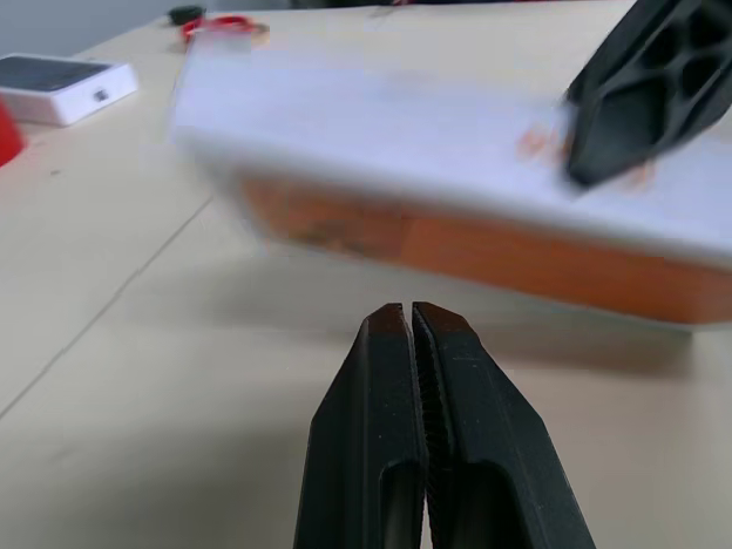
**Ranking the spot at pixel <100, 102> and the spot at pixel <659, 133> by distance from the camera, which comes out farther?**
The spot at pixel <100, 102>.

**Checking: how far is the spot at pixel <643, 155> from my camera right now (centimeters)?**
9.7 cm.

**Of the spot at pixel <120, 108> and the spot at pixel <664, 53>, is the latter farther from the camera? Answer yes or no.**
No.

